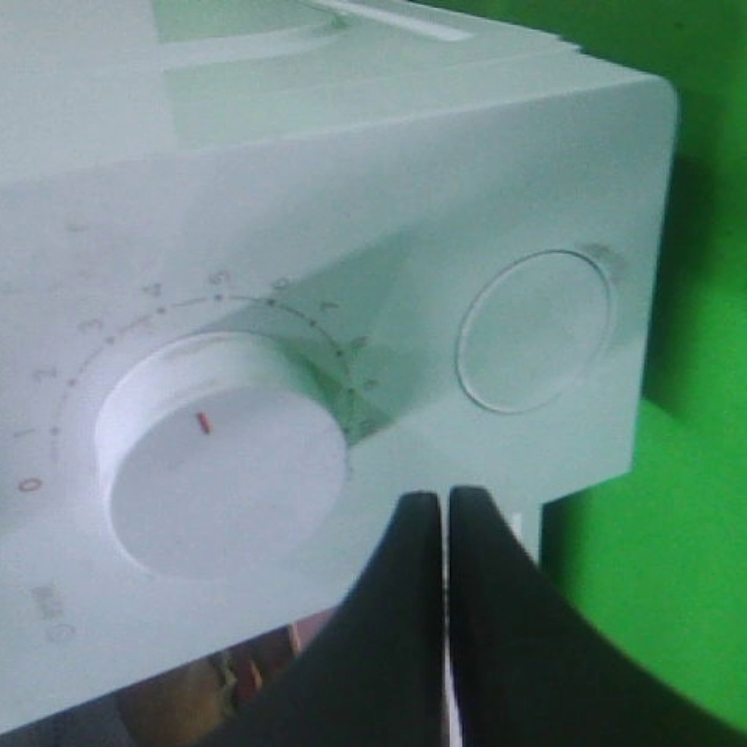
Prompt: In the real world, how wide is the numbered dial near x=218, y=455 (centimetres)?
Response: Just about 3.3 cm.

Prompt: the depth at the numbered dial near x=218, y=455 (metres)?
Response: The numbered dial near x=218, y=455 sits about 0.114 m away.

